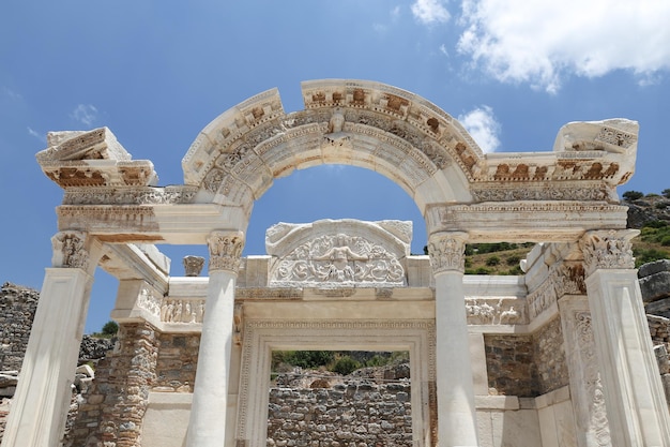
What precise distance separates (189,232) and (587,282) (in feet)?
19.2

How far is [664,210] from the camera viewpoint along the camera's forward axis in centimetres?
4950

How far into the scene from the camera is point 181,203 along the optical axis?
26.2 feet

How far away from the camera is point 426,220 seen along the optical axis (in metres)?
8.05

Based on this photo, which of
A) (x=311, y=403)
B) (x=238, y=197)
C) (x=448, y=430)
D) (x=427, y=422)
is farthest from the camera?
(x=311, y=403)

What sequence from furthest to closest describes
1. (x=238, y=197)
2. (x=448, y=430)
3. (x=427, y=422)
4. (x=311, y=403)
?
(x=311, y=403), (x=427, y=422), (x=238, y=197), (x=448, y=430)

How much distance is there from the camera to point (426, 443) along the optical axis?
9.43 meters

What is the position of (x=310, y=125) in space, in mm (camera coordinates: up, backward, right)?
(1542, -8391, -381)

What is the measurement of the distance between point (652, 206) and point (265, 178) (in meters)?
52.7

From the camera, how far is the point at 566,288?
8.59m

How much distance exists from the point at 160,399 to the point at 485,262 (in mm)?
38912

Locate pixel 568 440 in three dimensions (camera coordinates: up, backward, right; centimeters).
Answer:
(-347, -850, 375)

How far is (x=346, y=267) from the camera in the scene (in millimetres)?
10680

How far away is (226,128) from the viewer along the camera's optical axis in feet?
26.8

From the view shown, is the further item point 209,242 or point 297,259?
point 297,259

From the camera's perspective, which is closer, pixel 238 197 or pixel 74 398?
pixel 238 197

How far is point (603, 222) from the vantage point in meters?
7.66

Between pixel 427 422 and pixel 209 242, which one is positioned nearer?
pixel 209 242

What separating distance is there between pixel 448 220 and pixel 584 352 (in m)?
2.98

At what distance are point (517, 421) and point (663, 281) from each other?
21.2 ft

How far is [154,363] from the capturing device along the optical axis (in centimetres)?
1020

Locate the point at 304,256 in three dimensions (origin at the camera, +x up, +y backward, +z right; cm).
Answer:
(-68, -1085, -62)

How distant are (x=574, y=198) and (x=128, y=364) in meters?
8.10
